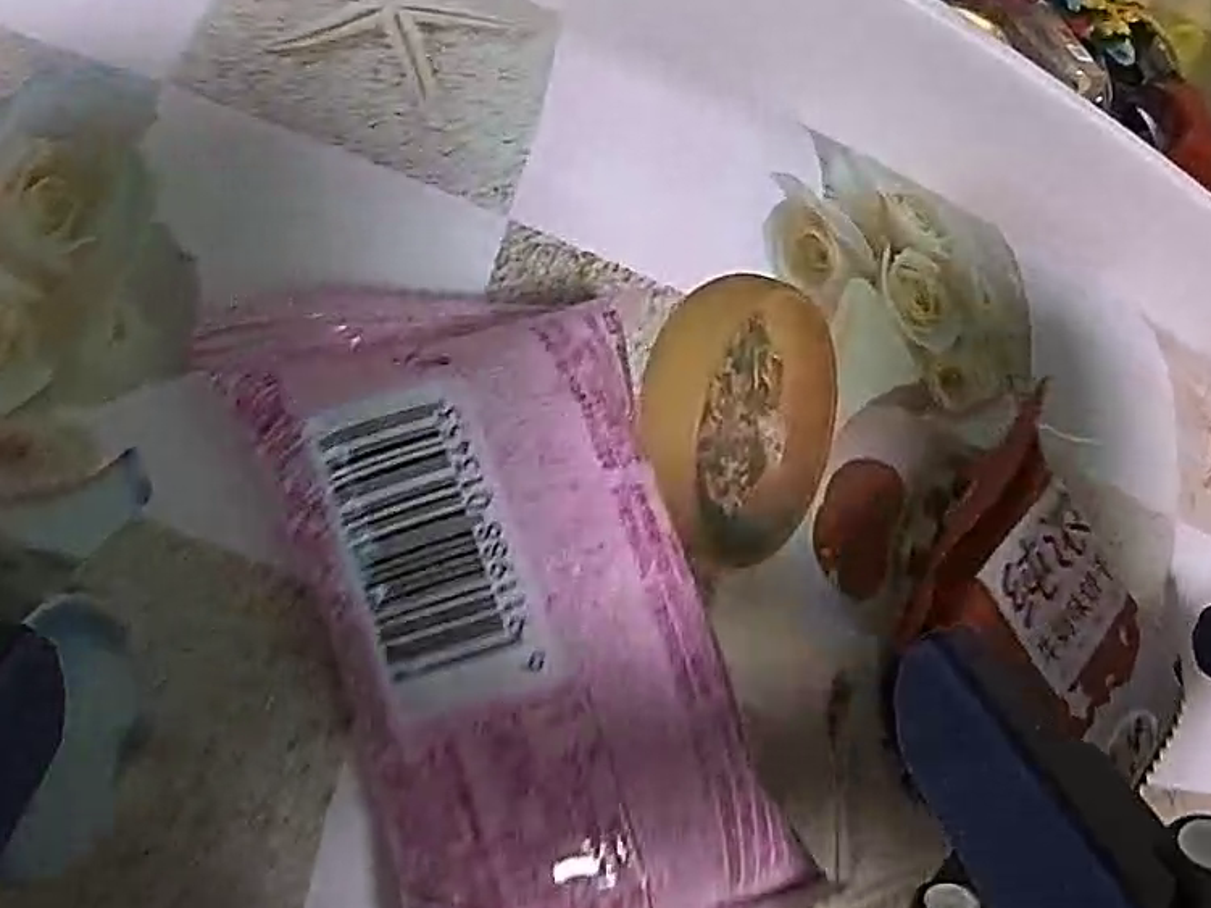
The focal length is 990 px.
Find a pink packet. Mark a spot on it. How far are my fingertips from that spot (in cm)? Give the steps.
Where the fingertips would meet: pixel (470, 610), depth: about 13.1 cm
Pink packet: pixel (579, 824), depth: about 10.6 cm
Ahead = object depth - fingertip depth = 10.6 - 13.1 = -2.5 cm
Right of the fingertips: about 1.3 cm
Down from the fingertips: about 2.0 cm
Distance = sqrt(ahead^2 + right^2 + down^2) = sqrt((-2.5)^2 + 1.3^2 + 2.0^2) = 3.5 cm
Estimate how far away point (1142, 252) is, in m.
0.227
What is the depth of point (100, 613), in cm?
12.9
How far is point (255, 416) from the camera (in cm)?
12.5
